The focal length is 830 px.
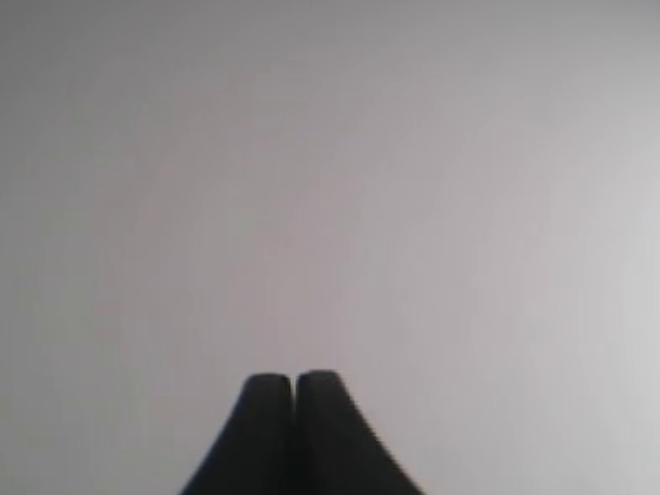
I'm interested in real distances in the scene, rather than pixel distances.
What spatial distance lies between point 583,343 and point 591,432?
56 millimetres

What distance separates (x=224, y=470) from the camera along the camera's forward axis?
90 millimetres

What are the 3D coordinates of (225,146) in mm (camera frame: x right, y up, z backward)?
(-70, 67, -547)

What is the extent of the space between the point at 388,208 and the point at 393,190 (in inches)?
0.52

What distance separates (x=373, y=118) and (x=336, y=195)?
0.195 feet

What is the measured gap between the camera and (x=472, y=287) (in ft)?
1.83

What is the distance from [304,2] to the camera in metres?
0.56

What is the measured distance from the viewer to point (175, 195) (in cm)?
54.0

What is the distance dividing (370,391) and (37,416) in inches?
8.28

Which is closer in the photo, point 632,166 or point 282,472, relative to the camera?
point 282,472

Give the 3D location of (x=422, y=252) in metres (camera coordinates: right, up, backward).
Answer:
(0.061, -0.003, -0.557)

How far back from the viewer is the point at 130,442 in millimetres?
521

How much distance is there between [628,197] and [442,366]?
173mm

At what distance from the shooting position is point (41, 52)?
0.54 m

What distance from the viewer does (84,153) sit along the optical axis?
0.54 meters

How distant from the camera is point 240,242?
0.54m

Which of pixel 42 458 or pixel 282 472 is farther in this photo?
pixel 42 458

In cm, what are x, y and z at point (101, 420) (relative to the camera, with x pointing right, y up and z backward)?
(-14.4, -10.9, -52.0)

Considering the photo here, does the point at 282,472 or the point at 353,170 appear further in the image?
the point at 353,170

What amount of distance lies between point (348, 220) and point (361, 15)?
0.14 m

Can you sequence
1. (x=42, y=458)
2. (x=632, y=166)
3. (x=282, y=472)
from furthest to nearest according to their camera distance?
(x=632, y=166), (x=42, y=458), (x=282, y=472)

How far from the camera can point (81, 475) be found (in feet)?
1.69

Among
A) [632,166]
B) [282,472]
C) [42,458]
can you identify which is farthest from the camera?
[632,166]
